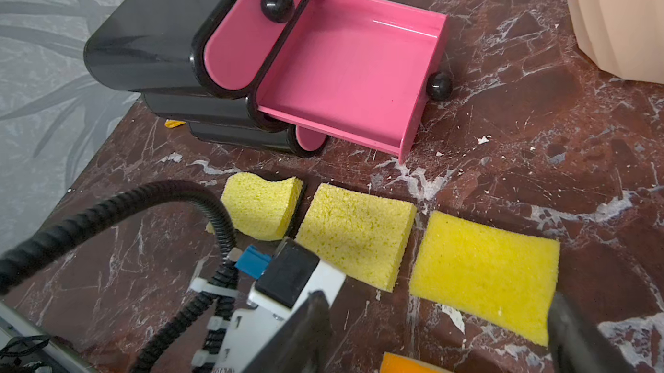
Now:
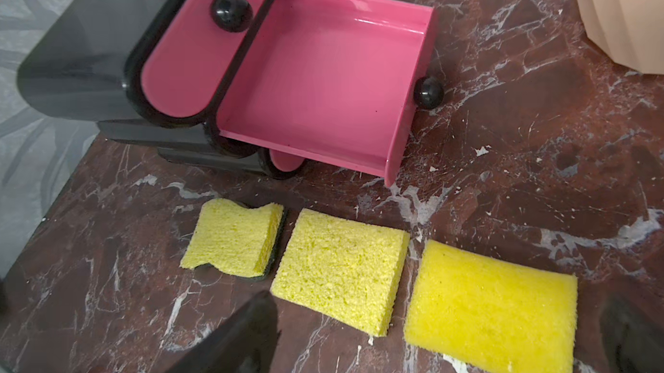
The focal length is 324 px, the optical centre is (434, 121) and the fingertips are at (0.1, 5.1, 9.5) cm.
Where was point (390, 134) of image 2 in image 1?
[405, 119]
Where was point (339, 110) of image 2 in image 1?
[359, 97]
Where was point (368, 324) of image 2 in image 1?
[377, 280]
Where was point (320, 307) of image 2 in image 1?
[335, 266]
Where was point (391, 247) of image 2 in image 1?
[400, 216]
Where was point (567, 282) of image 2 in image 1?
[552, 245]
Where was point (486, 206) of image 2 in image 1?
[485, 185]
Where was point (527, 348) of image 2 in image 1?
[514, 298]
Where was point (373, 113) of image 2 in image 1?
[389, 102]
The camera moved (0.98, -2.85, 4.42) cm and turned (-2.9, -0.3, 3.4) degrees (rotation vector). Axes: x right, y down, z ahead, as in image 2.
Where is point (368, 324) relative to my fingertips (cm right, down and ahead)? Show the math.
Same point in image 1: (377, 280)
Lens distortion: small
Corrected for the turn = (377, 280) rotated by (2.9, 0.3, -3.4) degrees = (389, 263)
Parallax in y = 263 - 324 = -61 px
Pixels from centre = 263 - 121 = 142 px
Depth = (focal length · move down - pixels from centre · move ahead) / parallax = (324 · (-2.85) - 142 · 4.42) / (-61) = (-923.4 - 627.64) / (-61) = -1551.04 / (-61) = 25.4 cm
Right of the camera ≈ -5.2 cm
Down from the camera ≈ 14.9 cm
From the fingertips = (right, down, depth) - fingertips = (-5.2, 14.9, 25.4) - (0.1, 5.1, 9.5) = (-5.3, 9.8, 15.9) cm
Between the fingers? no
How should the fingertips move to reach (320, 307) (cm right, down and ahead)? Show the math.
Same point in image 1: (335, 266)
Lens distortion: small
Corrected for the turn = (335, 266) rotated by (2.9, 0.3, -3.4) degrees = (347, 252)
Parallax in y = 252 - 307 = -55 px
Pixels from centre = 252 - 121 = 131 px
Depth = (focal length · move down - pixels from centre · move ahead) / parallax = (324 · (-2.85) - 131 · 4.42) / (-55) = (-923.4 - 579.02) / (-55) = -1502.42 / (-55) = 27.3 cm
Right of the camera ≈ -9.6 cm
Down from the camera ≈ 14.7 cm
From the fingertips = (right, down, depth) - fingertips = (-9.6, 14.7, 27.3) - (0.1, 5.1, 9.5) = (-9.7, 9.6, 17.8) cm
Between the fingers? no
